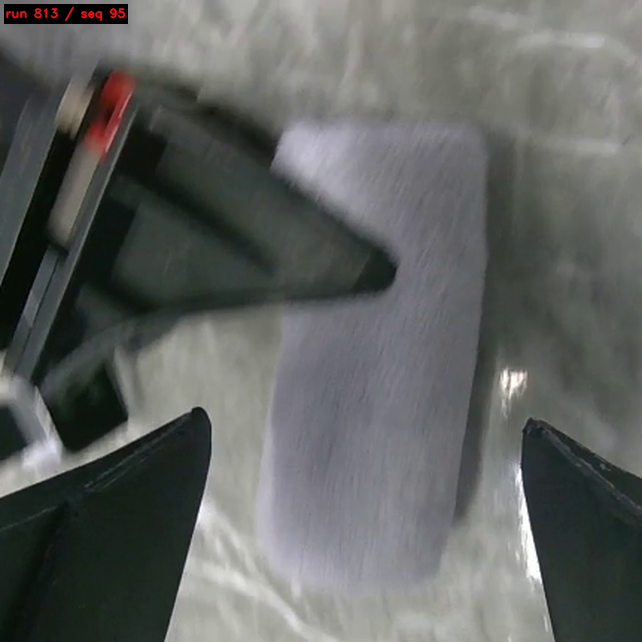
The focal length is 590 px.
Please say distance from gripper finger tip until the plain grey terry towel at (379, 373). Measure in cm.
2.4 centimeters
